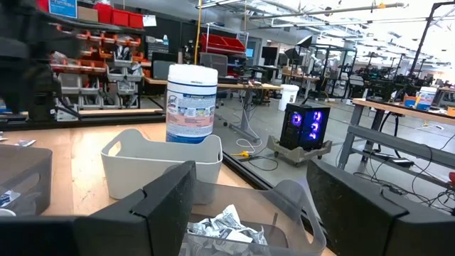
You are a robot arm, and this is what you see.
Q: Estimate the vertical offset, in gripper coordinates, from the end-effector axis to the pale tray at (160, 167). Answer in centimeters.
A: down by 13.3
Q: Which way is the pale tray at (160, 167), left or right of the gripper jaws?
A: left
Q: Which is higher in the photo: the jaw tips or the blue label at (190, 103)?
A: the blue label at (190, 103)
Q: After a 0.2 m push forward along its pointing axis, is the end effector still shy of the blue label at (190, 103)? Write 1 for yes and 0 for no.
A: 1
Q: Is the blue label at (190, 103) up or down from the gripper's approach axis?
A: down
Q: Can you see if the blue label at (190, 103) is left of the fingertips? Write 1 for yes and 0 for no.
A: 1
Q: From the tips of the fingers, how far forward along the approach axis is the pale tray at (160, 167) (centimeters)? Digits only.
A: 23.1
